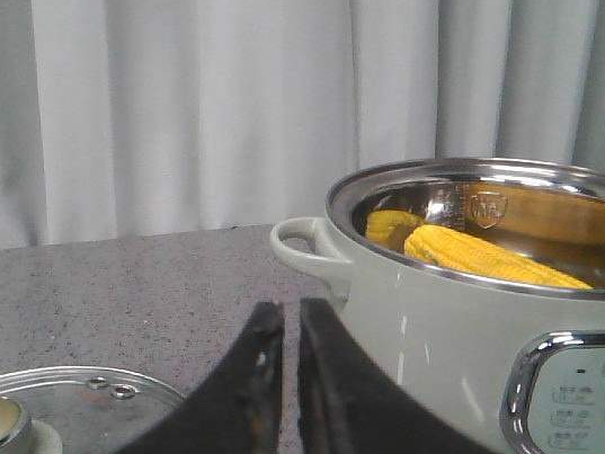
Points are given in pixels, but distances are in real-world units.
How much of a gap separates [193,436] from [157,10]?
2.001 feet

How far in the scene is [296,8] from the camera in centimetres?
60.1

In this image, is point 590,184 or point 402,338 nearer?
point 402,338

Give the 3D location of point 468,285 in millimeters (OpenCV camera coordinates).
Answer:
(77, 27, 261)

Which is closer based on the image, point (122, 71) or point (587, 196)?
point (587, 196)

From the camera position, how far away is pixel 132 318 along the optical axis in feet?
1.610

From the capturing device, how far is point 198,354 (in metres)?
0.441

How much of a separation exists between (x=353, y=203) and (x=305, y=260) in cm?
9.3

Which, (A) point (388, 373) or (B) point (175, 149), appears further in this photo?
(B) point (175, 149)

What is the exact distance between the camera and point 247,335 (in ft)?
0.314

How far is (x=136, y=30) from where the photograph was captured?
0.593 m

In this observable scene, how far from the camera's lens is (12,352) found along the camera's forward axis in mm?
441

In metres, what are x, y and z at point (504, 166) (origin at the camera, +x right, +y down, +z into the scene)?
(0.162, -0.049, 0.452)

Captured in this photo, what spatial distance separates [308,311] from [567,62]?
29.87 inches

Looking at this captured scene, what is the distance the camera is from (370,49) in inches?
26.17

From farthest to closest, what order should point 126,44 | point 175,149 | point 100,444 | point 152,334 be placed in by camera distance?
point 175,149 → point 126,44 → point 152,334 → point 100,444

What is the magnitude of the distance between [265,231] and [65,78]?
279 millimetres

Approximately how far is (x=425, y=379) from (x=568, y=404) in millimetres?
64

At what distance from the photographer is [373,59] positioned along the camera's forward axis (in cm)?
66.9

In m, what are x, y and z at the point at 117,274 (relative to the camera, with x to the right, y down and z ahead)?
(-0.189, 0.048, 0.568)

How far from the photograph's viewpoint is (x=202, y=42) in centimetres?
61.7

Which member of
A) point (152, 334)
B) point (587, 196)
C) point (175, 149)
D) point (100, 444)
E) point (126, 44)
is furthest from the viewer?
point (175, 149)

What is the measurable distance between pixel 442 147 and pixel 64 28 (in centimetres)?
48.9
